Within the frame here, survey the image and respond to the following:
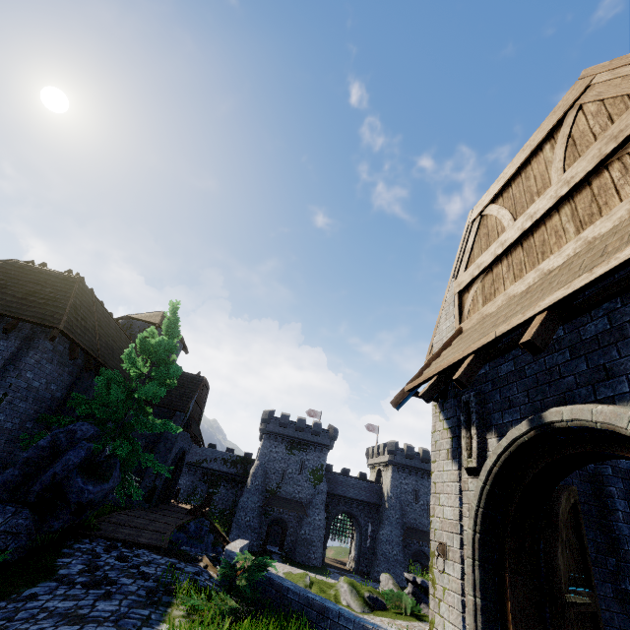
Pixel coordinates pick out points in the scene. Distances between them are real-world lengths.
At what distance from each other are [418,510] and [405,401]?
48.9 meters

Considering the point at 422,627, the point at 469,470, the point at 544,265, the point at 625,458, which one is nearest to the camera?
the point at 625,458

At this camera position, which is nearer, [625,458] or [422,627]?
[625,458]

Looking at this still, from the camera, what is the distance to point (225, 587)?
7219 mm

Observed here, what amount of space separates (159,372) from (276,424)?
117 feet

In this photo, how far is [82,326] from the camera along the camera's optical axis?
44.1 ft

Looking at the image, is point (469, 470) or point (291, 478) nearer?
point (469, 470)

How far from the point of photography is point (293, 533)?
4150 centimetres

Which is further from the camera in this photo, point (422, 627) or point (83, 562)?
point (422, 627)

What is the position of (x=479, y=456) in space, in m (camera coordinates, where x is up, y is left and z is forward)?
(-2.21, -2.57, 4.92)

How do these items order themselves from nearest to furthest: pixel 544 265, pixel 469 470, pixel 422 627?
pixel 544 265
pixel 469 470
pixel 422 627

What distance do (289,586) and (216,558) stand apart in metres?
5.88

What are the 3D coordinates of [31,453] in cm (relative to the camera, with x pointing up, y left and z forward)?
(-440, 904, 1003)

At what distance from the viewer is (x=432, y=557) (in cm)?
545

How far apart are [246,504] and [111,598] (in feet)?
131

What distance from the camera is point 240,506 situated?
41.4 metres

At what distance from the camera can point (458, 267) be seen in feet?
24.4

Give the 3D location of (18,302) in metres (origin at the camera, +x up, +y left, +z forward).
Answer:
(0.47, 11.28, 11.98)

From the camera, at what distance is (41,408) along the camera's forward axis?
1231cm

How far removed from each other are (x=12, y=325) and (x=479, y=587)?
14.9 metres

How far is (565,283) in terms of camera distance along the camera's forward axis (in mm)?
3590

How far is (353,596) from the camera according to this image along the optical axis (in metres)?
16.9

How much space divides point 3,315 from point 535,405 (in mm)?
15772
